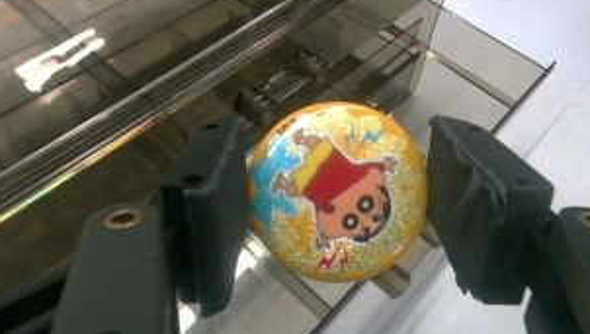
1. Give the pixel coordinates of a round badge.
(x=338, y=190)
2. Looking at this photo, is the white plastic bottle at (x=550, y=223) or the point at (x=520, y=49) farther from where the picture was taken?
I don't see any white plastic bottle in this image.
